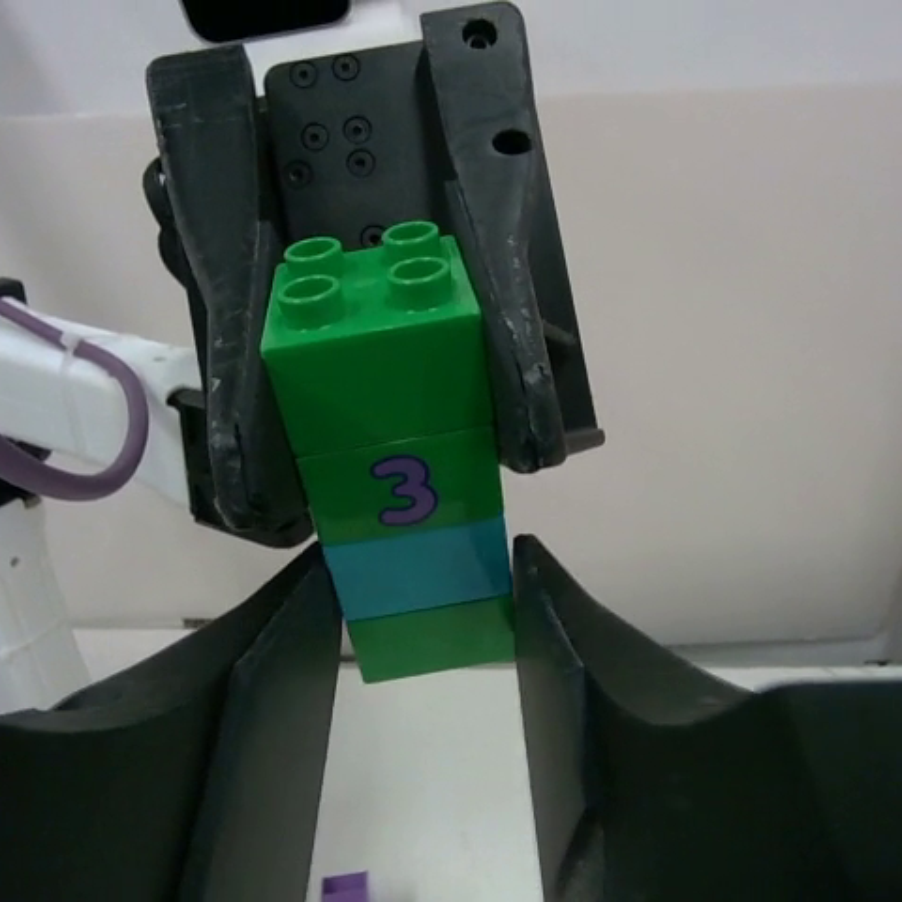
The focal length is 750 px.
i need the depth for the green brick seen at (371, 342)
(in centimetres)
10.4 cm
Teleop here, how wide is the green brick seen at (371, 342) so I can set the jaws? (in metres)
0.031 m
